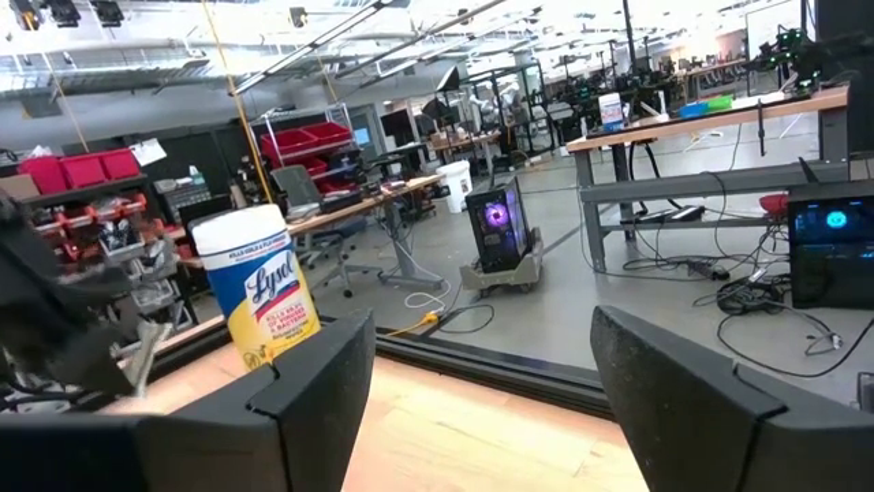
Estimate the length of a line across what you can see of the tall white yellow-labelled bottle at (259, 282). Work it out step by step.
Physical size ~ 10.0 cm
Opposite edges: (217, 299), (300, 267)
Apparent size = sqrt((300 - 217)**2 + (299 - 267)**2) = 89 px
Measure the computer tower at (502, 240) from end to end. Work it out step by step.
Physical size ~ 47.0 cm
Opposite edges: (491, 189), (509, 268)
Apparent size = sqrt((509 - 491)**2 + (268 - 189)**2) = 81 px
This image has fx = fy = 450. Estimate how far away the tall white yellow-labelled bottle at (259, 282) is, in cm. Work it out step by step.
Distance from the camera = focal length * physical size / apparent size = 450 * 10.0 / 89 = 50.6 cm
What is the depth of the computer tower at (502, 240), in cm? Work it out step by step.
Distance from the camera = focal length * physical size / apparent size = 450 * 47.0 / 81 = 261.1 cm
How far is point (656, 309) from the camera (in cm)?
206.8
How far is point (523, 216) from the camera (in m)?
2.779
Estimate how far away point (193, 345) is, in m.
0.724
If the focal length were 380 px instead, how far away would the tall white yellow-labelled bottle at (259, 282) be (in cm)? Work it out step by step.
Distance from the camera = focal length * physical size / apparent size = 380 * 10.0 / 89 = 42.7 cm
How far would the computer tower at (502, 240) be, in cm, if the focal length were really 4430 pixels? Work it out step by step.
Distance from the camera = focal length * physical size / apparent size = 4430 * 47.0 / 81 = 2570.5 cm
